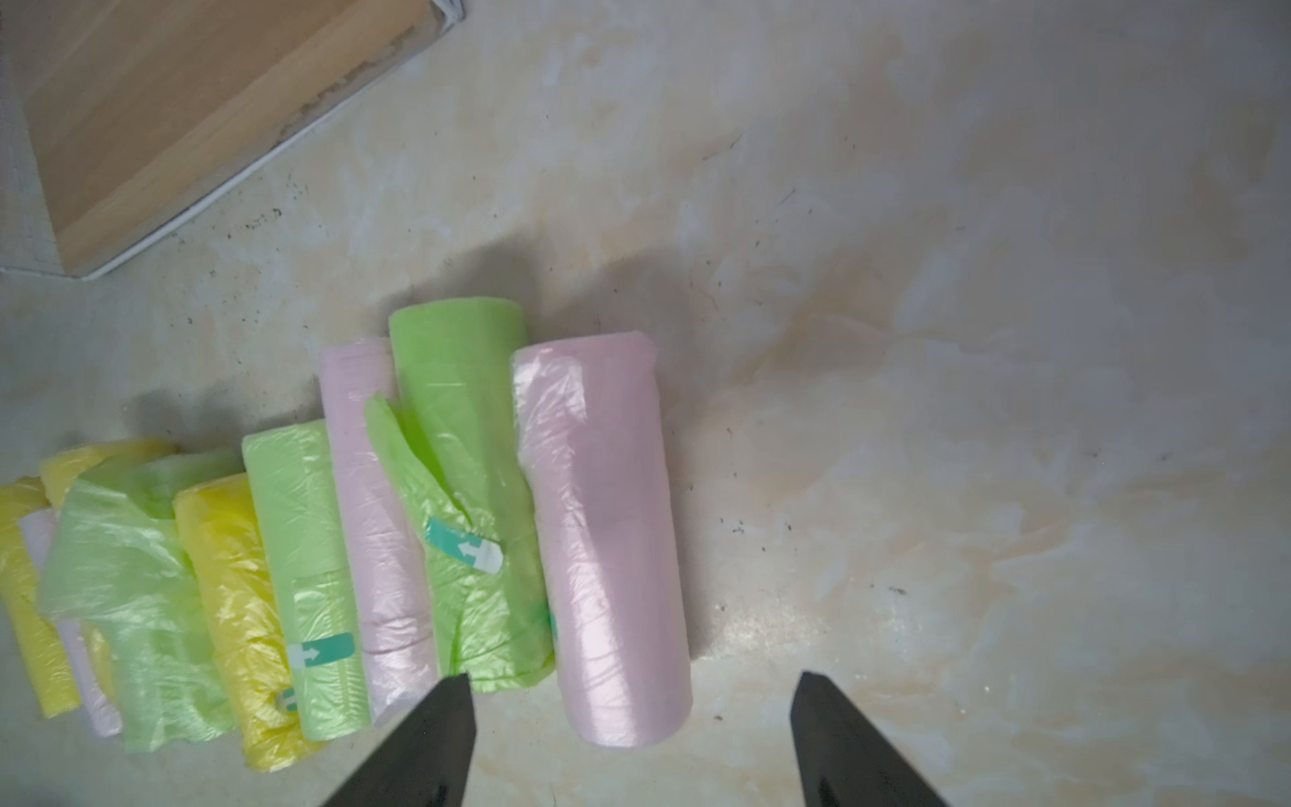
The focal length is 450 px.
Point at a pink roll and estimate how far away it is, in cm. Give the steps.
Pixel: (594, 466)
Endpoints: (580, 338), (624, 746)
Size in the image = sqrt((624 - 580)^2 + (746 - 338)^2) = 410 px
Physical size ≈ 12.6 cm
Depth = focal length * physical size / size in the image = 450 * 12.6 / 410 = 13.8 cm
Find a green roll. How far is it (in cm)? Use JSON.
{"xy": [441, 438], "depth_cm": 15.7}
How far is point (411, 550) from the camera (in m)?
0.179
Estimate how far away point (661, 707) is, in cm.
15.1
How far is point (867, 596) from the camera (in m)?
0.161
